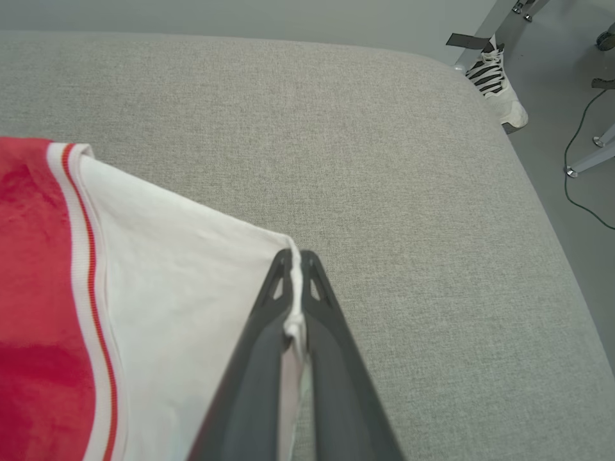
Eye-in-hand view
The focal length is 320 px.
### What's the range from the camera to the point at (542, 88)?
Roughly 0.947 m.

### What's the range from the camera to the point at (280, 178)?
Roughly 0.211 m.

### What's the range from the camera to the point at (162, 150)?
Roughly 0.200 m.

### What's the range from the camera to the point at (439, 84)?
Roughly 0.296 m.

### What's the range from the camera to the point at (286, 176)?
Roughly 0.213 m.

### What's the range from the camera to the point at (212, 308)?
Roughly 0.148 m.

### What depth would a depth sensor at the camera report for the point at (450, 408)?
Roughly 0.179 m.

